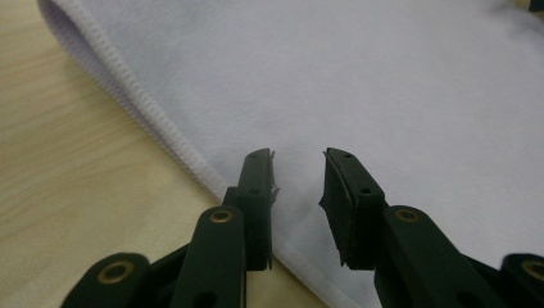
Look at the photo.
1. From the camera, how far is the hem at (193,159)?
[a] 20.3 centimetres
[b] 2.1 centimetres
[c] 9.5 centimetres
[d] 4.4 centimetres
[c] 9.5 centimetres
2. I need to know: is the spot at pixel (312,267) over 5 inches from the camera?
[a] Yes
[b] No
[b] No
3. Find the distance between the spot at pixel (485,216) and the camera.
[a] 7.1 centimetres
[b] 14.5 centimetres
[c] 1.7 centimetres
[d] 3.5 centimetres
[b] 14.5 centimetres
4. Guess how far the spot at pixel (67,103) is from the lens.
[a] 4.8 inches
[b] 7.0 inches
[a] 4.8 inches
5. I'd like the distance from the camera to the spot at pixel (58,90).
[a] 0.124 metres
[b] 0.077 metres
[a] 0.124 metres
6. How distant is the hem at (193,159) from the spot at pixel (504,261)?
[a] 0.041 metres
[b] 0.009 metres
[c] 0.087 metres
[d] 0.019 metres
[c] 0.087 metres
